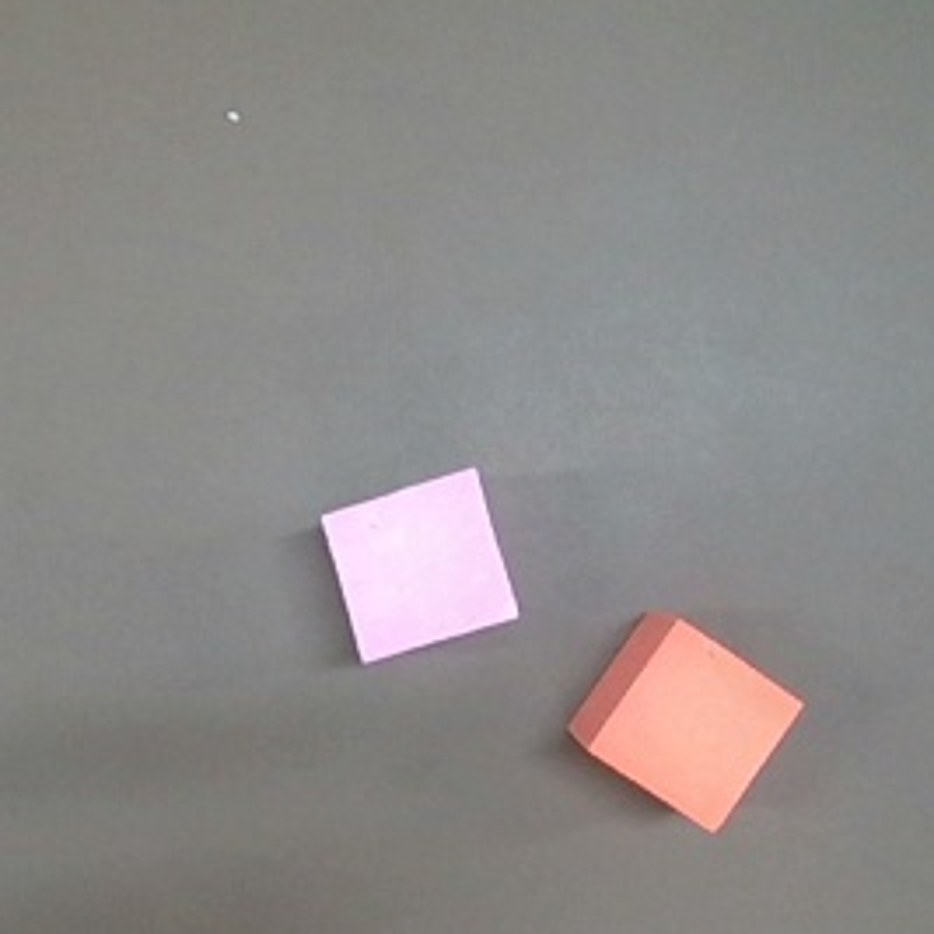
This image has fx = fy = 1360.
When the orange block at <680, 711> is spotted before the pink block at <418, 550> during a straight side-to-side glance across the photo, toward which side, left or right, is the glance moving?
Left
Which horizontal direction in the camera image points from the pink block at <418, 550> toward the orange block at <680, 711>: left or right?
Right
